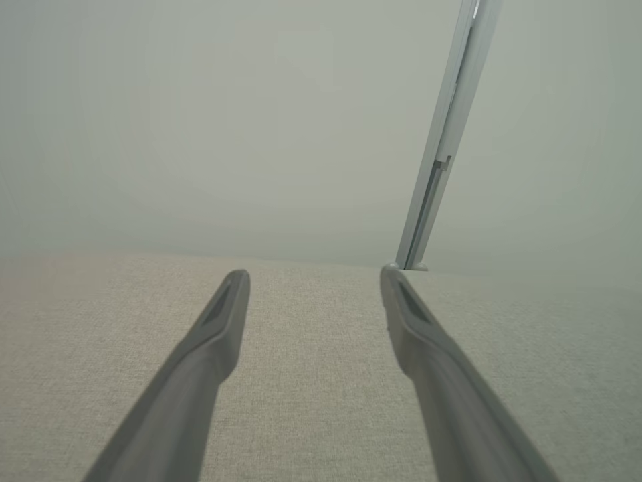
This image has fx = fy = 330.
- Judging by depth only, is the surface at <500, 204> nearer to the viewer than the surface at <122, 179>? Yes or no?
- No.
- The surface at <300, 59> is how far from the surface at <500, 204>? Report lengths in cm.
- ~55.1 centimeters.
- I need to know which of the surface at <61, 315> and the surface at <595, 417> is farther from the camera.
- The surface at <61, 315>.
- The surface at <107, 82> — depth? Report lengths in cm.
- ~57.4 centimeters.
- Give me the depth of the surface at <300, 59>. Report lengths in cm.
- ~61.0 centimeters.
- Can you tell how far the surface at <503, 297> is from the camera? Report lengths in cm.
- ~44.1 centimeters.
